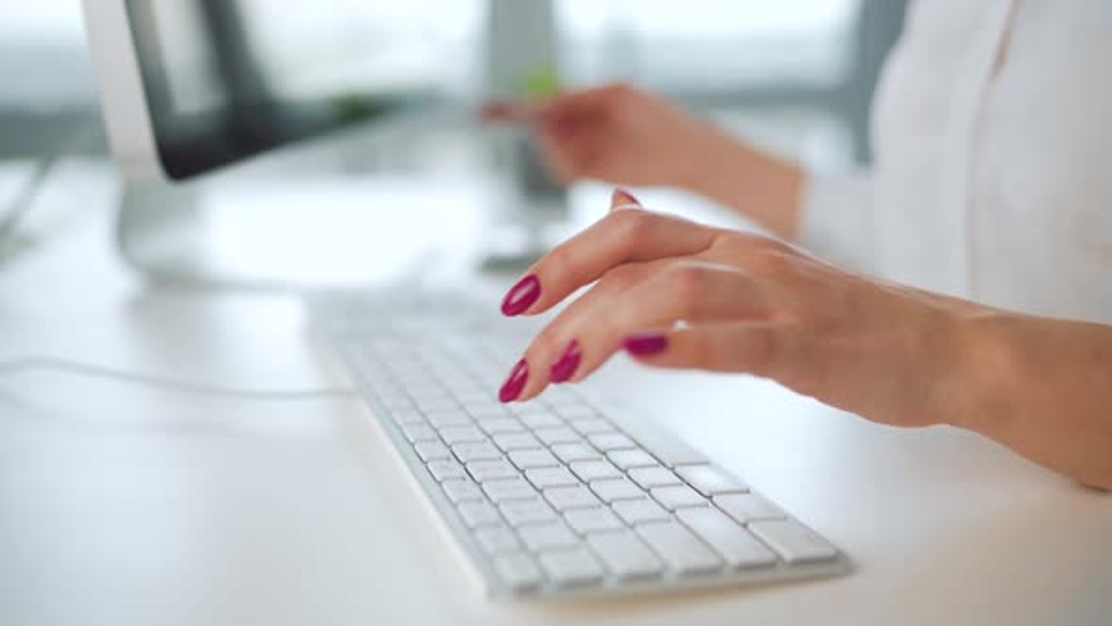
Need depth of the keyboard key seen at [728, 538] from the camera. The camera sees the keyboard key seen at [728, 538] at a depth of 60.7 centimetres.
distance camera the white computer keyboard seen at [553, 464] The picture puts the white computer keyboard seen at [553, 464] at a depth of 66.8 centimetres.
camera to pixel [1016, 493] distance pls In this image, the depth of pixel [1016, 493] is roughly 68.3 centimetres.
Find the distance between the white computer keyboard seen at [553, 464] and the keyboard key seen at [728, 538]. Measured in 3D, the distance from the white computer keyboard seen at [553, 464] to the keyboard key seen at [728, 538] is 8.8 centimetres.
